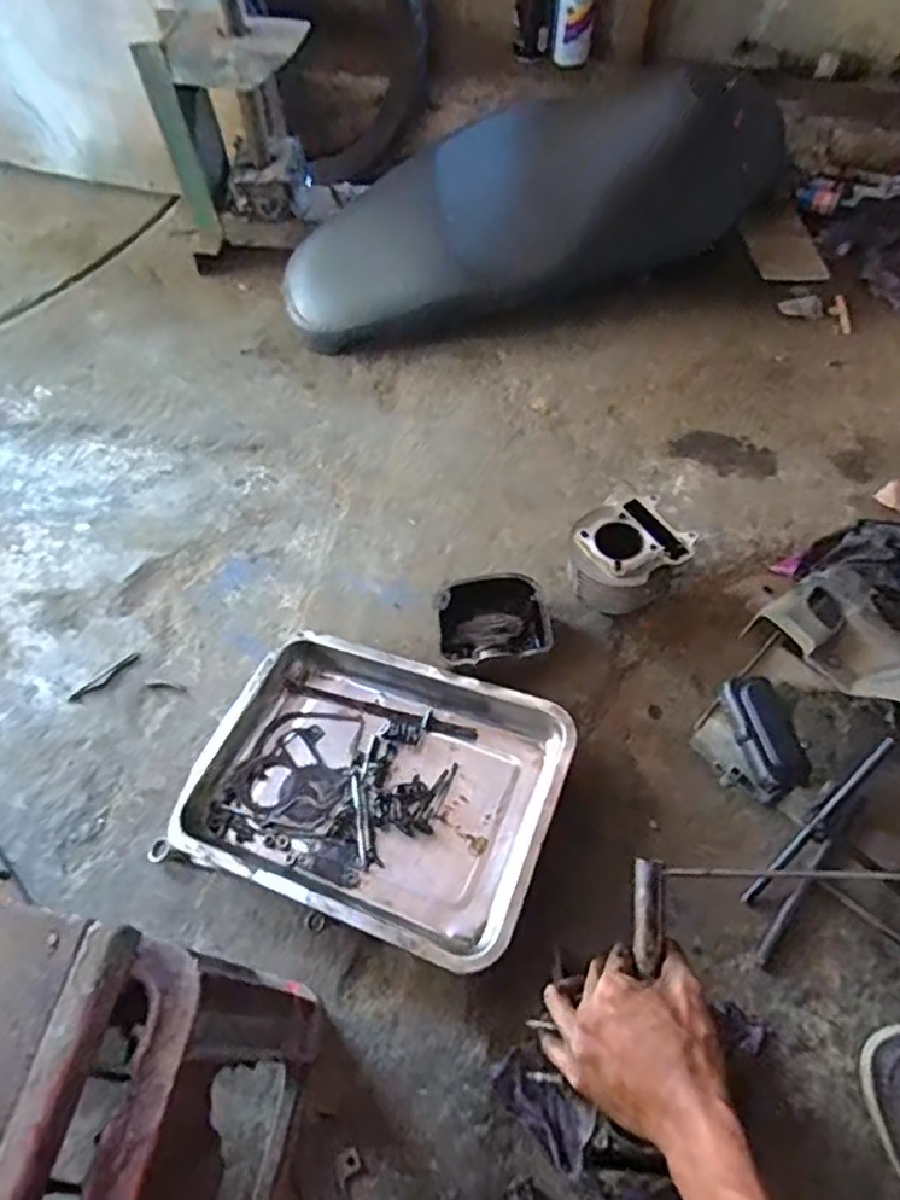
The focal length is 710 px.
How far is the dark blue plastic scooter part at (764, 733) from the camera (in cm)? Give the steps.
Edges: (740, 676), (787, 795)
Real size ≈ 12.0 cm
Apparent size = sqrt((787 - 740)^2 + (795 - 676)^2) = 128 px
Depth = focal length * real size / apparent size = 710 * 12.0 / 128 = 66.6 cm
